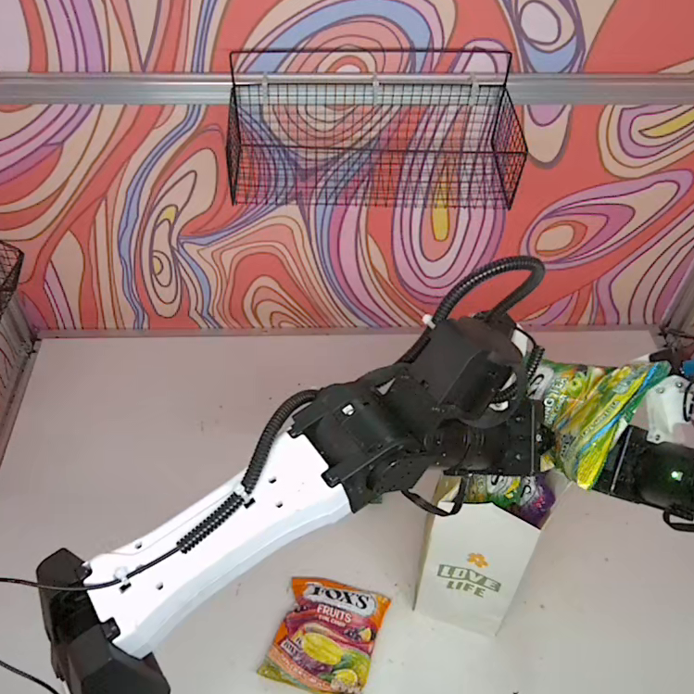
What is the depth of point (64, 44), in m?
0.900
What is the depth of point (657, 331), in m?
1.292
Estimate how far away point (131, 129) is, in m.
0.988
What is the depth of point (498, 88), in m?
0.909
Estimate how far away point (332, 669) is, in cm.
83.4
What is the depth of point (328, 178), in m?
1.065
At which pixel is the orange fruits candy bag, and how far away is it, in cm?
(325, 634), 84.7 cm
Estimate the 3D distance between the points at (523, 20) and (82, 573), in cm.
86.7
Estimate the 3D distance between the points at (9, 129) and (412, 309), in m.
0.716
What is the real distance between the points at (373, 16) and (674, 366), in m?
0.599
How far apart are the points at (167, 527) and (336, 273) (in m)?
0.810
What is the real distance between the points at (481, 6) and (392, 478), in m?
0.705
